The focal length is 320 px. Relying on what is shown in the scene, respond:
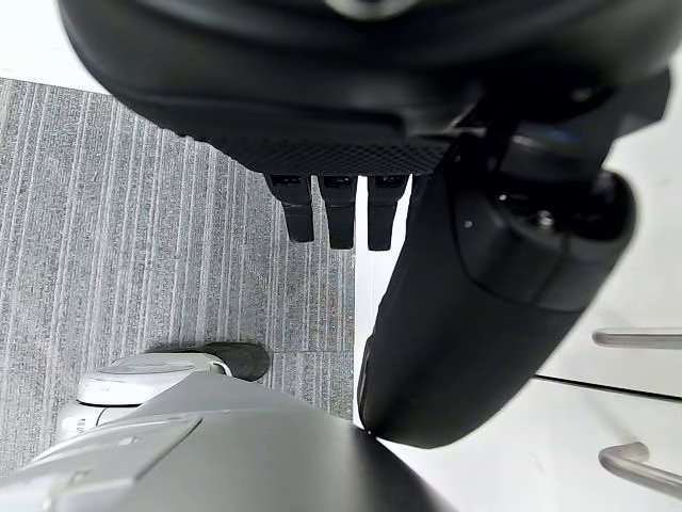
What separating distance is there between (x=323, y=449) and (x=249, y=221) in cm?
54.8

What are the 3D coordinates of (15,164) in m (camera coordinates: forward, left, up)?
(0.474, 0.521, 0.161)

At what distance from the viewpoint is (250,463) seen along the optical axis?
0.060 metres

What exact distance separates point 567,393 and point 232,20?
244mm

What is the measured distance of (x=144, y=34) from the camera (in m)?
0.039

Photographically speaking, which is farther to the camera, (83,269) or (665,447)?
(83,269)

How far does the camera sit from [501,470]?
25.0cm

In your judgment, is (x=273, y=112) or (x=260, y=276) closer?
(x=273, y=112)

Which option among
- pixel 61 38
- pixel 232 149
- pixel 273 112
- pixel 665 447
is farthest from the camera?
pixel 61 38

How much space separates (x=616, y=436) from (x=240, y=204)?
0.568 meters

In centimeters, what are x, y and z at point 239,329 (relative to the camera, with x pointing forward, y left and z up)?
(53.9, 20.0, -9.8)

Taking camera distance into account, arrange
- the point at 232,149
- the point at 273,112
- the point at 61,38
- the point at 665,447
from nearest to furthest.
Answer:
the point at 273,112 < the point at 232,149 < the point at 665,447 < the point at 61,38

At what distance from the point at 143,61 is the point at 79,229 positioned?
1.985 feet

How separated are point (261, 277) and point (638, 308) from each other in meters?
0.505

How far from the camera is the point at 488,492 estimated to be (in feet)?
0.853

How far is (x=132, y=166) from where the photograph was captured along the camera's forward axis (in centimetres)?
52.5

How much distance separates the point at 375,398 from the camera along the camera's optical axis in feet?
0.227

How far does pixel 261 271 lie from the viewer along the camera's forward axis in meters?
0.562

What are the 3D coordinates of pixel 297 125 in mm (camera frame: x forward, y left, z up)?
(52, 10, 24)

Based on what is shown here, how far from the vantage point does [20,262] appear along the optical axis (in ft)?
1.518

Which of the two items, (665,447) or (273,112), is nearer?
(273,112)

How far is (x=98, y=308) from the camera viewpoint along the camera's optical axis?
48.7 centimetres

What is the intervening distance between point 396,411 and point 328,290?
530mm
